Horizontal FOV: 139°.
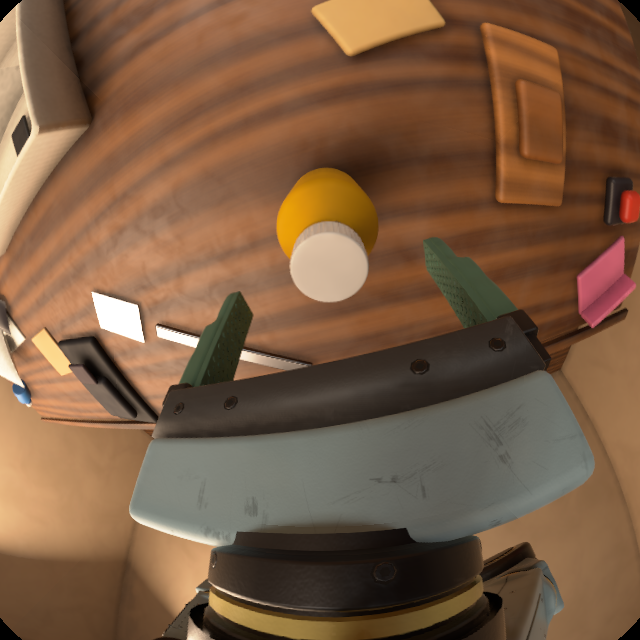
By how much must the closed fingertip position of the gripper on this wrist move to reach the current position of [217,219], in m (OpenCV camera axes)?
(-0.106, -0.073, 0.079)

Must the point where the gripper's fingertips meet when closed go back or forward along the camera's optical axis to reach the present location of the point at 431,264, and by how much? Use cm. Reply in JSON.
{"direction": "back", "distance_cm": 2.2}

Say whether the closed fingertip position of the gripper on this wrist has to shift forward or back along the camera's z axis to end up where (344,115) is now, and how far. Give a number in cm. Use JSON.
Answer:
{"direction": "forward", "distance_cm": 2.2}

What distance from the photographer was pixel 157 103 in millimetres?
151

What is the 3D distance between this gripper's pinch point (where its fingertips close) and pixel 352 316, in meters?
0.153

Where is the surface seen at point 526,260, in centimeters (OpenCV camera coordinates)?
(24.9, -7.2, 24.4)

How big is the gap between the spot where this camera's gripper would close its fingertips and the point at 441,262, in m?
0.063

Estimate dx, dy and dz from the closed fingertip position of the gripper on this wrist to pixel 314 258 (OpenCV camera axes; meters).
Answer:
(-0.009, -0.001, -0.044)

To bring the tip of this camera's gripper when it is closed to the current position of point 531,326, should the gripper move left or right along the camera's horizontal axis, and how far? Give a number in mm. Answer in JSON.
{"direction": "right", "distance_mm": 60}

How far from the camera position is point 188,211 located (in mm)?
223

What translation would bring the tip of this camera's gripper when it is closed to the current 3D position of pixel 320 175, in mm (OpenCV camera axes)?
(-7, -67, -1)

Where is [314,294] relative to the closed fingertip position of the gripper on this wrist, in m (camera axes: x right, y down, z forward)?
(-0.009, 0.013, -0.033)

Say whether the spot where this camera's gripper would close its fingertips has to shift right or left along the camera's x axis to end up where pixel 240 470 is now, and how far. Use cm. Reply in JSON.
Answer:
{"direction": "left", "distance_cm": 2.4}

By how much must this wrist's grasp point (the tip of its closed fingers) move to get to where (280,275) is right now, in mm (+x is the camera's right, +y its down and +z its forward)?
(-48, -22, 117)

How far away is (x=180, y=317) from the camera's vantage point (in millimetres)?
303

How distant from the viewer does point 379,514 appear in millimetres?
35

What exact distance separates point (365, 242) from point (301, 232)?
0.133 ft

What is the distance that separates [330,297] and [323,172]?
0.103m

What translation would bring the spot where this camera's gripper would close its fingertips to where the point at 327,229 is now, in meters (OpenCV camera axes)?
(-0.004, -0.013, -0.047)

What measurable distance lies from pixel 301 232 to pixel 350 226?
2.3cm
